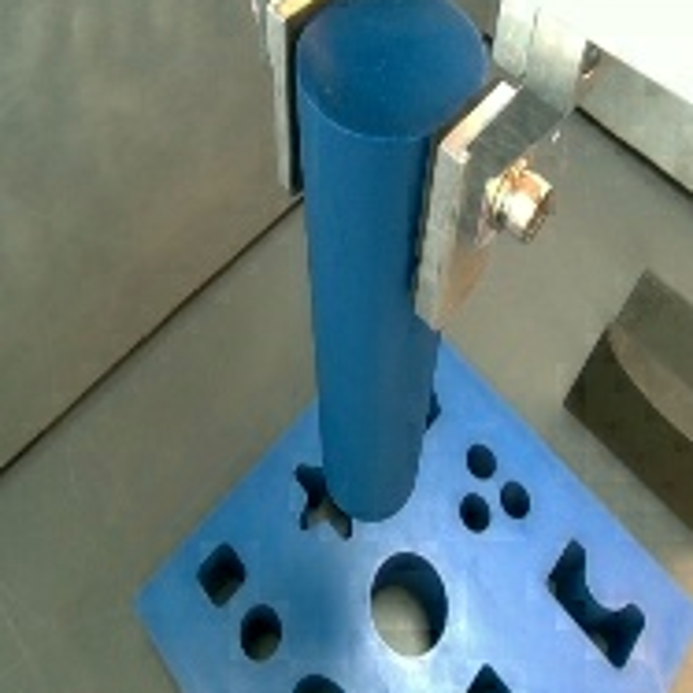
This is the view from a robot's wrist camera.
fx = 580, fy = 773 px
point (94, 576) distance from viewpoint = 368 mm
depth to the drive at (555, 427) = Not visible
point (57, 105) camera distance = 389 mm
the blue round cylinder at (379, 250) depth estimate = 129 mm
